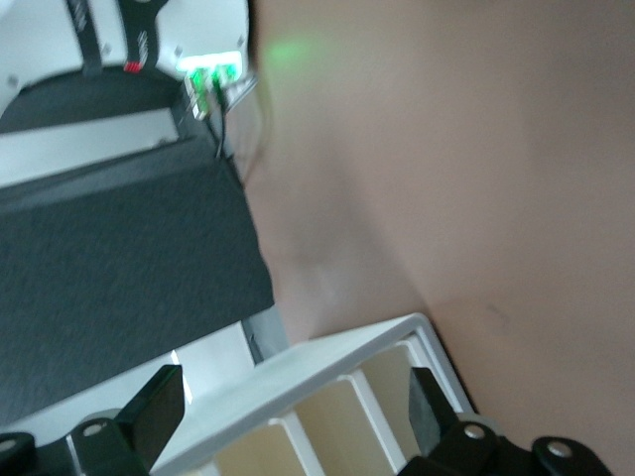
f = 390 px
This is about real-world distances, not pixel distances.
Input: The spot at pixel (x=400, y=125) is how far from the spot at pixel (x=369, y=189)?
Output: 80 millimetres
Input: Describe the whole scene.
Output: A black two-fingered gripper reaches in from the bottom edge over a white, open holder divided into compartments. A large dark grey panel or box fills much of the left side, with white equipment, cables and a glowing green light above it. A plain pinkish-beige surface takes up the right side.
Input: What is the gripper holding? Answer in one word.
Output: Nothing
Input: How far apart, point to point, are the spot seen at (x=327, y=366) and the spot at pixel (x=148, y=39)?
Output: 401 millimetres
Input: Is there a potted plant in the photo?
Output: No, there is no potted plant in view.
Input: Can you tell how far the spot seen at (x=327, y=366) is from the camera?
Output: 311 millimetres
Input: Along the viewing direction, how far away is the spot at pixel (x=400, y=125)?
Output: 315 millimetres
